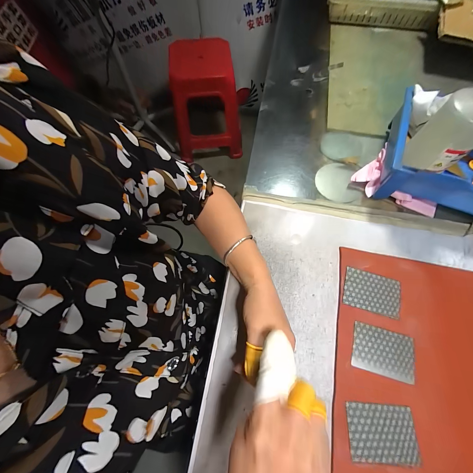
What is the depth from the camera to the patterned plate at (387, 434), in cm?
27.3
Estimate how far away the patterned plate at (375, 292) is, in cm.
33.9
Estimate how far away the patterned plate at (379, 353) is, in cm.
30.8
